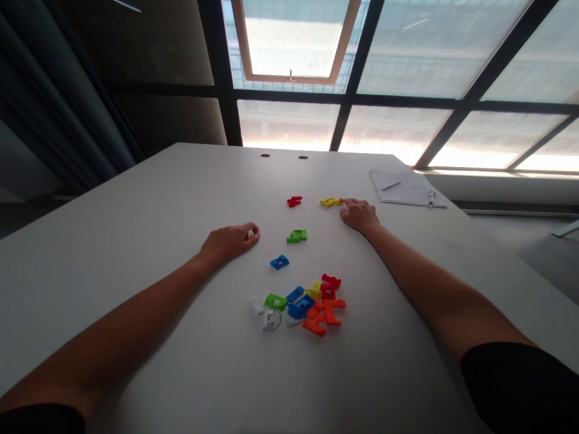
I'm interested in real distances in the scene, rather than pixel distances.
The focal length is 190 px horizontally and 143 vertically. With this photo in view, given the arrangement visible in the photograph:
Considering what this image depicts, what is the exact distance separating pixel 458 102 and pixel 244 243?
77.62 inches

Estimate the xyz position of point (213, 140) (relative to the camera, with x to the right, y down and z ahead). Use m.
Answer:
(-0.615, -0.820, 1.506)

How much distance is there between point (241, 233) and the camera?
42.4 cm

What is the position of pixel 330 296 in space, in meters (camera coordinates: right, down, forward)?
(0.076, 0.196, 0.351)

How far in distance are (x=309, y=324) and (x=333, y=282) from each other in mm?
108

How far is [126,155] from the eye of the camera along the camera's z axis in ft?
4.749

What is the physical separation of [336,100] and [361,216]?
1289 millimetres

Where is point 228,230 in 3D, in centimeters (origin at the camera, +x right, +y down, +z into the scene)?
(-13.7, 4.1, 42.2)

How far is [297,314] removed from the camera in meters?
0.306

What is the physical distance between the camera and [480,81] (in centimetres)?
125.4

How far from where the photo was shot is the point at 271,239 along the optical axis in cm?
47.5

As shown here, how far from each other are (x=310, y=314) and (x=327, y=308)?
3.3 cm

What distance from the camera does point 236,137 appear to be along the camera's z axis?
146.4 centimetres

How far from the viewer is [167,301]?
30.7 cm

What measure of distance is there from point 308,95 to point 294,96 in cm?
8.5

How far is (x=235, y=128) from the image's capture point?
1.409 m

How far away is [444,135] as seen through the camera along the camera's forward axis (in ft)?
4.863
